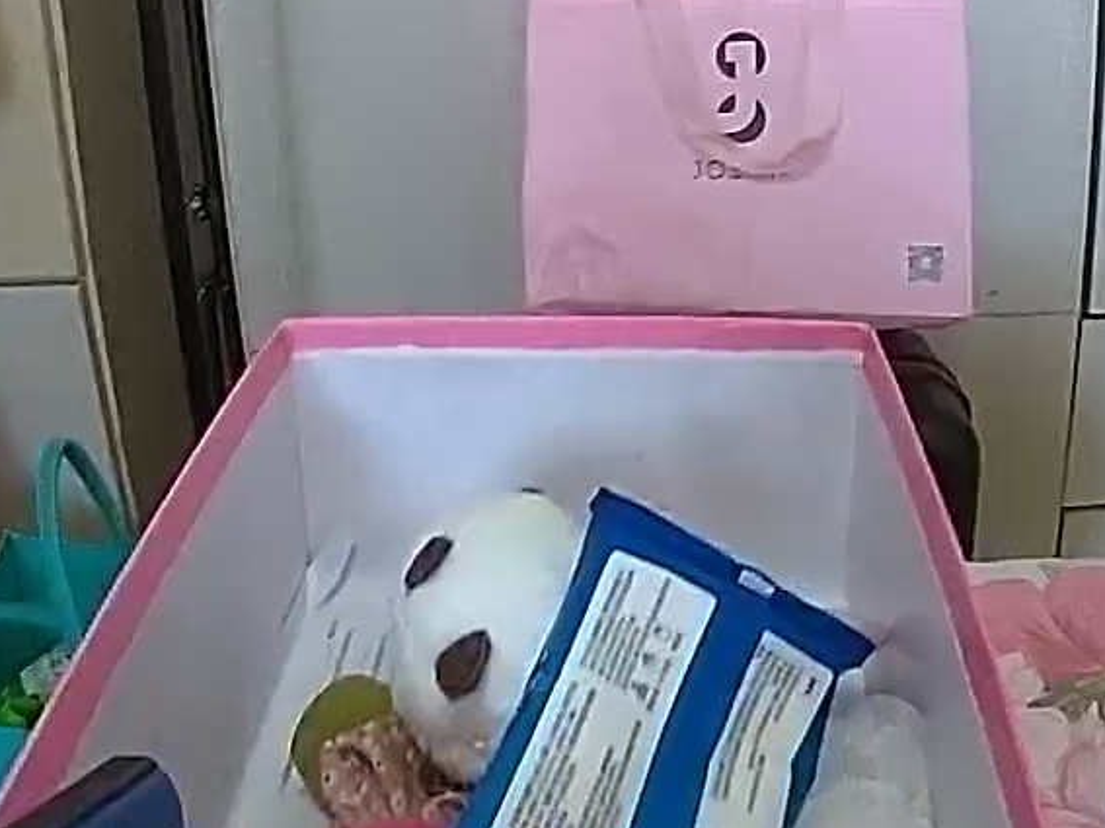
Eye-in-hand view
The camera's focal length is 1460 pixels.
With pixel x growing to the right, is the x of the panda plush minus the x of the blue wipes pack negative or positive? negative
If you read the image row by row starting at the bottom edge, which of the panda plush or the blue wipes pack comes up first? the blue wipes pack
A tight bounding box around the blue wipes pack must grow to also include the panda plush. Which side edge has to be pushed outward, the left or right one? left
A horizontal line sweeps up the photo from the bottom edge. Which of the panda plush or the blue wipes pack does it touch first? the blue wipes pack
